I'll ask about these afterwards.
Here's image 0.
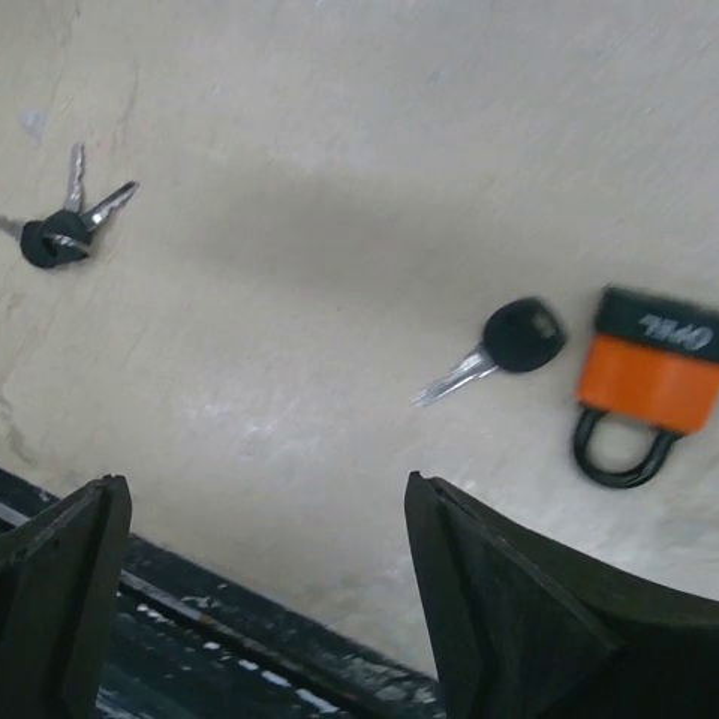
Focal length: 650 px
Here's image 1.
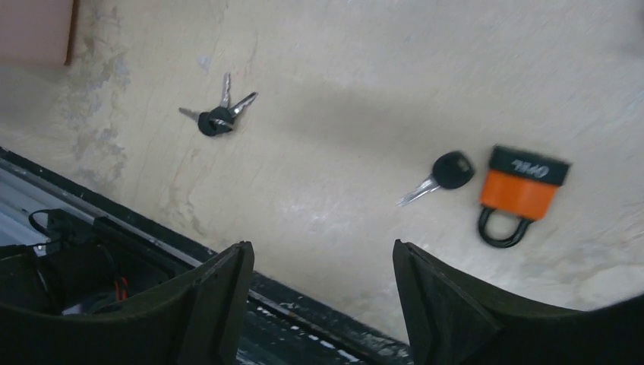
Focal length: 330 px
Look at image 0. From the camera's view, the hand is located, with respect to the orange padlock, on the left.
